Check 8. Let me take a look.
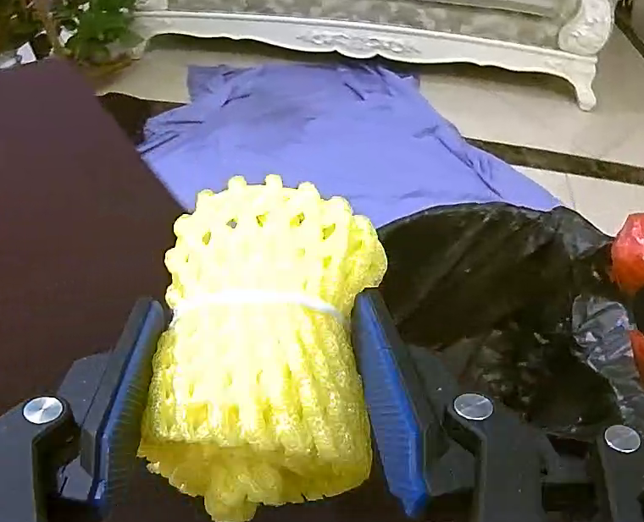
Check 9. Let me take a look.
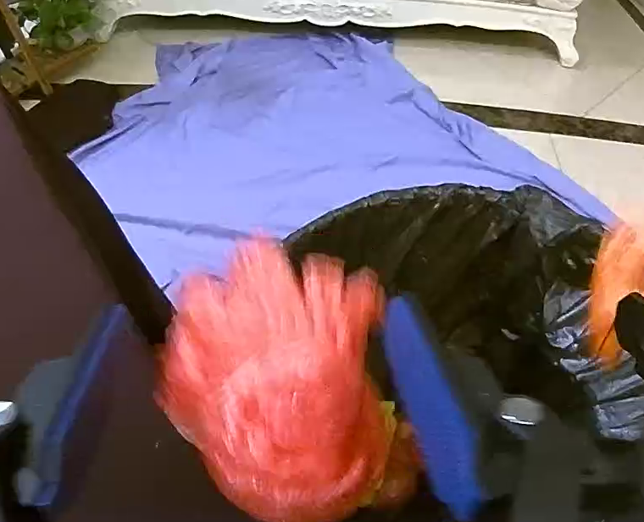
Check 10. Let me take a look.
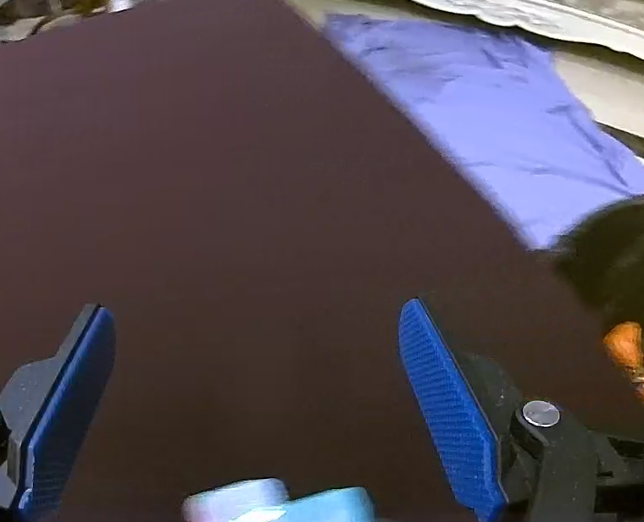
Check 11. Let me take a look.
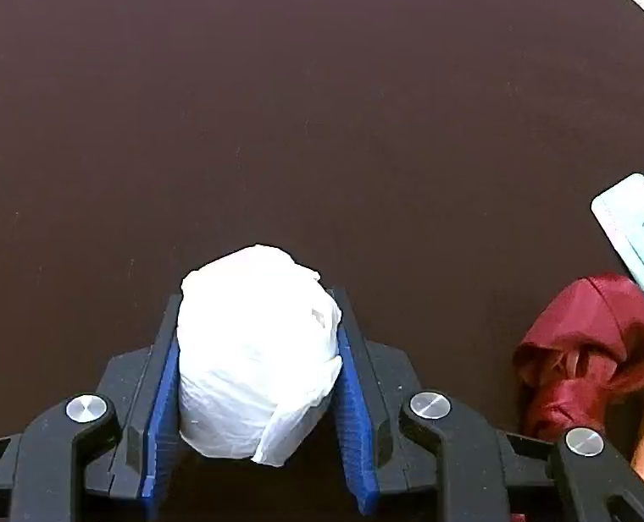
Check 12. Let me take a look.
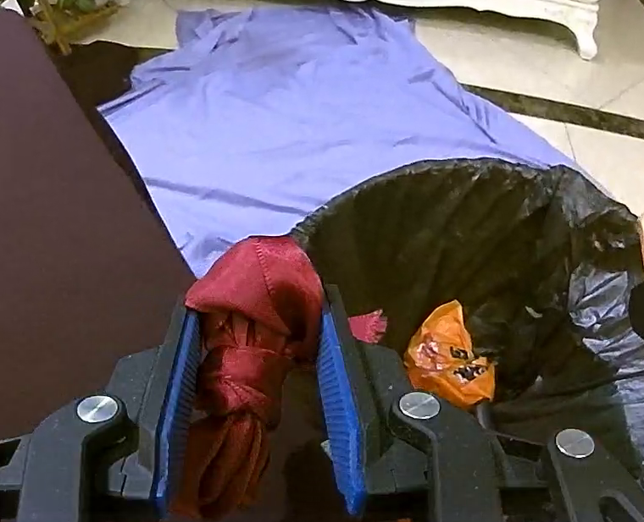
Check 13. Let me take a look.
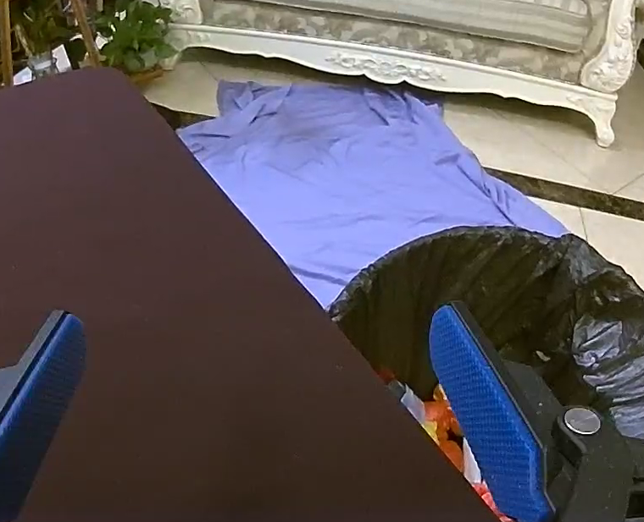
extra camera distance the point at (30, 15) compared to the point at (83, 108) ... 843 mm
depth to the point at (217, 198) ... 290 mm
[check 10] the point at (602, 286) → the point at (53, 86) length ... 411 mm
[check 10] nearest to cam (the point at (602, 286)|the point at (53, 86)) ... The point at (53, 86)
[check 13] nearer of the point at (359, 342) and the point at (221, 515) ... The point at (221, 515)
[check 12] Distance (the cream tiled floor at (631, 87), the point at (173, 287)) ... 1677 mm
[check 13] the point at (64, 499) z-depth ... 160 mm
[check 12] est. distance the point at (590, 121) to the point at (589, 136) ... 66 mm
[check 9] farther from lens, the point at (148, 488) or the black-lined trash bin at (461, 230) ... The black-lined trash bin at (461, 230)
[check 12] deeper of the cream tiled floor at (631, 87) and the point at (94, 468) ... The cream tiled floor at (631, 87)
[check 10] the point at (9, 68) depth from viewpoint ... 294 mm
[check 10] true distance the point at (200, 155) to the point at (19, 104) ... 136 mm
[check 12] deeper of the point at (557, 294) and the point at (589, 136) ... The point at (589, 136)
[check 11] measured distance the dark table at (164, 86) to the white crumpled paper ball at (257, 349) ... 128 mm
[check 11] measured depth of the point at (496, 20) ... 225 mm
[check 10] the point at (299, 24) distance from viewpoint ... 323 mm
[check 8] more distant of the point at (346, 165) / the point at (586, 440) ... The point at (346, 165)
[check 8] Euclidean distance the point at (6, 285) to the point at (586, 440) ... 226 mm
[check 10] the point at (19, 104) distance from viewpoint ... 266 mm
